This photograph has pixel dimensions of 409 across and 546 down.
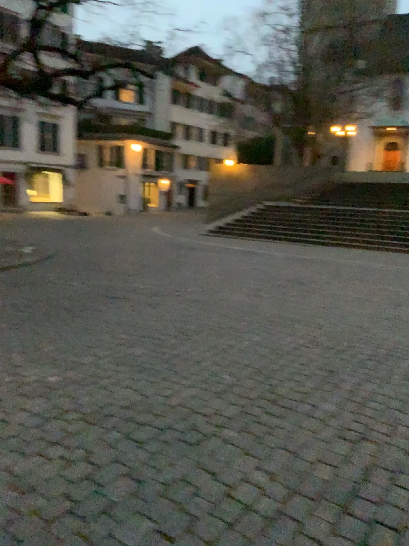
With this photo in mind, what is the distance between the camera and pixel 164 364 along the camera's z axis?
12.5 feet

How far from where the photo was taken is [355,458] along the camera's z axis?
2471mm

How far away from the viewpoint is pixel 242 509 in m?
2.03

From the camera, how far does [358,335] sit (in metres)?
4.84

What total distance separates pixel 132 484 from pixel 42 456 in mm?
540

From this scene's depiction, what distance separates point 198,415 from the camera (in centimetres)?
290

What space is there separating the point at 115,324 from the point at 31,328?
33.2 inches

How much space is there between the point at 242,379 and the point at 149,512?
1662 millimetres

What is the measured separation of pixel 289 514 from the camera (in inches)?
79.2

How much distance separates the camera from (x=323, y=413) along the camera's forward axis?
9.82 feet

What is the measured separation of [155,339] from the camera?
177 inches

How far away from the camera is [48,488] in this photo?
2.12 metres

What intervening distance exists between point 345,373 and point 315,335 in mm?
1065

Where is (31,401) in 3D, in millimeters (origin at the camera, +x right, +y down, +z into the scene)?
(-1137, 886, 3014)

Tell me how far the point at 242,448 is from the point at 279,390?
2.95ft

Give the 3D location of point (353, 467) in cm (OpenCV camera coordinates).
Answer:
(79, 105, 239)

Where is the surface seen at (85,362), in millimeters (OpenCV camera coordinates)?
(-981, 791, 3770)
